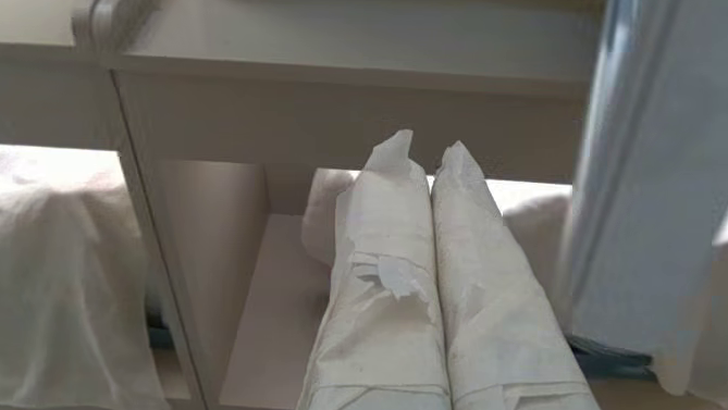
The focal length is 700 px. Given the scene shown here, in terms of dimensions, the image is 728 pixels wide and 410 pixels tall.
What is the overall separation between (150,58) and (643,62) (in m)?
0.395

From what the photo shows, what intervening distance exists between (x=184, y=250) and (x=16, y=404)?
14.68 inches

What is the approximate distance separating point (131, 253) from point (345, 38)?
1.486 ft

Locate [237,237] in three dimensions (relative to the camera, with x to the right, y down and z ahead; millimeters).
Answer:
(-166, 44, 931)

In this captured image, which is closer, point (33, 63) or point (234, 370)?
point (33, 63)

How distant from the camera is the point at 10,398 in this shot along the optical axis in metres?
0.894

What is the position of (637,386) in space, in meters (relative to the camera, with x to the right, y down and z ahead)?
(0.349, 0.233, 0.893)

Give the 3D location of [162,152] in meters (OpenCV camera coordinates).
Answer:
(-0.173, -0.044, 0.610)

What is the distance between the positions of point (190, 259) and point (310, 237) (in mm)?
209

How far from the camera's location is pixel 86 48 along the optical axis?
535 mm

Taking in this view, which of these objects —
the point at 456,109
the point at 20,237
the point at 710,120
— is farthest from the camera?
the point at 20,237

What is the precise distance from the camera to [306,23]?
563 mm

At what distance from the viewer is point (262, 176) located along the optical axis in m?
1.055

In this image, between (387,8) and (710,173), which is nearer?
(710,173)

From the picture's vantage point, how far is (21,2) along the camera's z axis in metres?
0.584

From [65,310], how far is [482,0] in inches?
24.21

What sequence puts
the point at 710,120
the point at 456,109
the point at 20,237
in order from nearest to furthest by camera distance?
1. the point at 710,120
2. the point at 456,109
3. the point at 20,237

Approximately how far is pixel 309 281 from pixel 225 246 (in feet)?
0.593

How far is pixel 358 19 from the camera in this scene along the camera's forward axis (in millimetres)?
569

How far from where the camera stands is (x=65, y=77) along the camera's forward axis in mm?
559

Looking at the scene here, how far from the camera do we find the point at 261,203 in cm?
105.0

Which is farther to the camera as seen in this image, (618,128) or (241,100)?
(241,100)

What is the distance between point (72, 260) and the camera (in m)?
0.845
